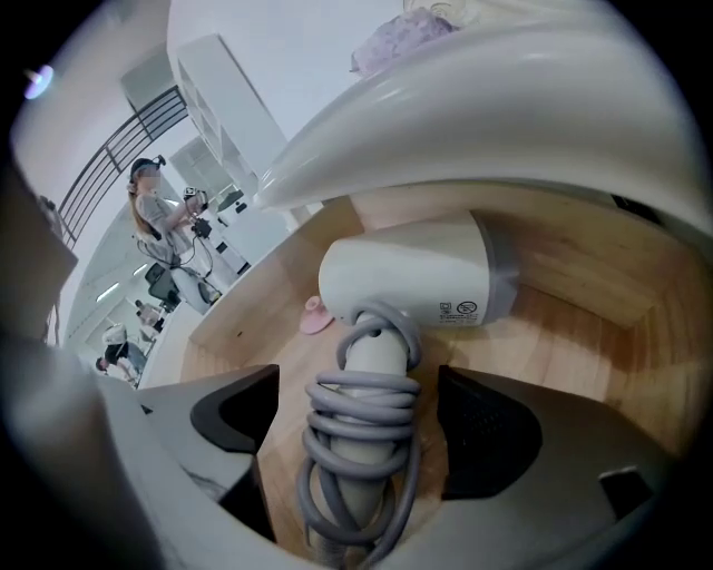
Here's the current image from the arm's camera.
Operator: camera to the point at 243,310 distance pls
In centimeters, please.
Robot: around 16.5 cm
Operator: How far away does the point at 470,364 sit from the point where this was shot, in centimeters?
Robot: around 9.2 cm
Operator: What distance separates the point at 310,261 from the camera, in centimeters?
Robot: around 19.7 cm
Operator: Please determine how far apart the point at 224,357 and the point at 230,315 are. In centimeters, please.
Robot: around 5.8 cm
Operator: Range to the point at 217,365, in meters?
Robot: around 0.147 m
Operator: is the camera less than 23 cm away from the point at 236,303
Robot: yes
